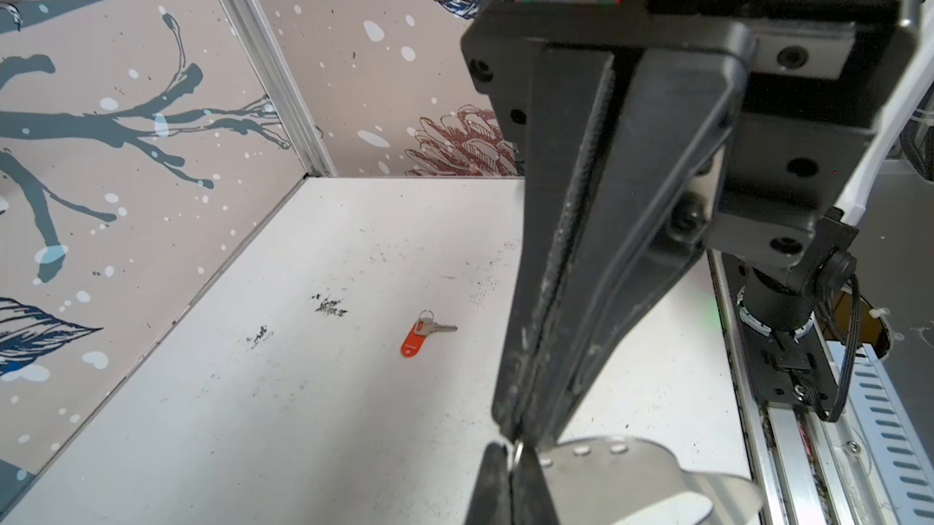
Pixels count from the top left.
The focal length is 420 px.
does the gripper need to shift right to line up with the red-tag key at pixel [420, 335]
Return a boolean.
false

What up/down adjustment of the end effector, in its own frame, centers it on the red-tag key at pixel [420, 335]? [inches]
down by 10.1

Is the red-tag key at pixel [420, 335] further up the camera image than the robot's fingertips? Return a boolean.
true

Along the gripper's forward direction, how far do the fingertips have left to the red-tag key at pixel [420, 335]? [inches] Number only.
13.3

